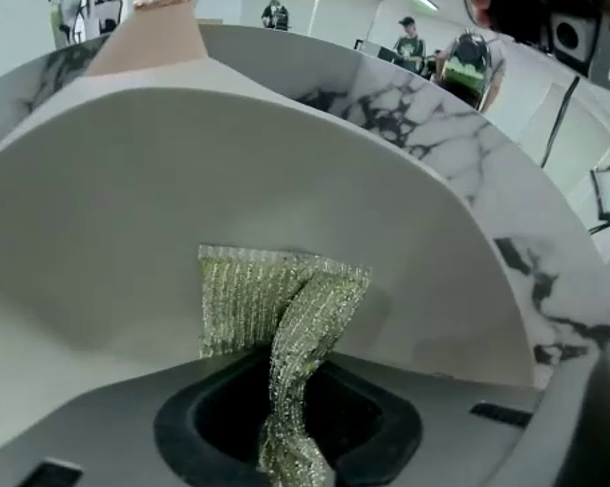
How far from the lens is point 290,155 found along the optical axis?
0.206ft

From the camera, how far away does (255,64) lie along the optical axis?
0.114 metres

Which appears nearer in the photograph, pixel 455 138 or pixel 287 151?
pixel 287 151

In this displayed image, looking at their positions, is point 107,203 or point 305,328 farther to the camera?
point 305,328

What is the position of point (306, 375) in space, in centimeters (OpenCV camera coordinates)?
(0.2, 6.0, 8.2)

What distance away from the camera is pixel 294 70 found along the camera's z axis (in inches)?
5.00

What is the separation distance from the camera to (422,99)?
10.3 centimetres

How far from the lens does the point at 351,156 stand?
6.4 cm

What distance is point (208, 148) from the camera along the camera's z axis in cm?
5.8

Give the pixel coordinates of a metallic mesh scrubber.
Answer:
(279, 307)

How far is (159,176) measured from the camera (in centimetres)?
5.7

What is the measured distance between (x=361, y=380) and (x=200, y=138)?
10.3 cm

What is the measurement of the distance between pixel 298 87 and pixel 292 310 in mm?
164

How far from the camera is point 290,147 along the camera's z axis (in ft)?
0.202

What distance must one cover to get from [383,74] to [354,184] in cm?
12.3

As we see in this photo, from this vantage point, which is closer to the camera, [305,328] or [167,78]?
[167,78]

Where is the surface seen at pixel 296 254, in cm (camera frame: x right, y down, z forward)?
(-0.4, 0.5, 9.0)

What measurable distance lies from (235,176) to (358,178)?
0.041 m
